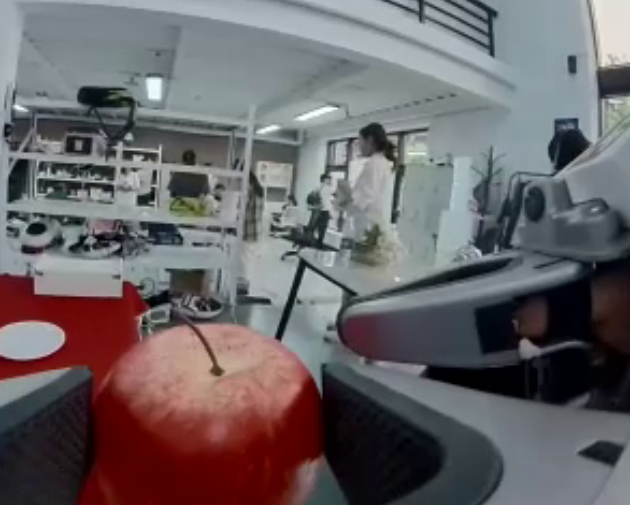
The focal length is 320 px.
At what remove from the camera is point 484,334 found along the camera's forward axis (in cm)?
12.6

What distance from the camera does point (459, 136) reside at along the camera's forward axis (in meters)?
4.58

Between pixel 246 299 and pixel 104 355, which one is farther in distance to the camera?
pixel 246 299

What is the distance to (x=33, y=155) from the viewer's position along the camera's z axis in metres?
1.72

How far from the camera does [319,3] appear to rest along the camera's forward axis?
2322 mm

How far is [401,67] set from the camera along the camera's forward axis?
117.59 inches

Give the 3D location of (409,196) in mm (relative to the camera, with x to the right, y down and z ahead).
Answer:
(1437, -813, 4992)

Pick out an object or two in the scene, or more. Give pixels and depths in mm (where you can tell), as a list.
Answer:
- red apple (203, 439)
- small white plate (29, 342): 472 mm

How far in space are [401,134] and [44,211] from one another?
231.20 inches

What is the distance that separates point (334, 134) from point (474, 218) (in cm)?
347.5

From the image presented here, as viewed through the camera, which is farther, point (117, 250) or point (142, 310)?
point (117, 250)

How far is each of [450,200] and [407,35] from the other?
86.16 inches

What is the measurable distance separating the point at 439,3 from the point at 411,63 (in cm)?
125.5

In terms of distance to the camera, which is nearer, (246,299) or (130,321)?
(130,321)

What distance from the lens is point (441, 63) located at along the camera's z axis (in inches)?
125.48

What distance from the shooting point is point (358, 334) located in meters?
0.16

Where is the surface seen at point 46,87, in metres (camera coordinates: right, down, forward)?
(-4.474, -2.858, 3.825)

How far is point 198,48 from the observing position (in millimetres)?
3071
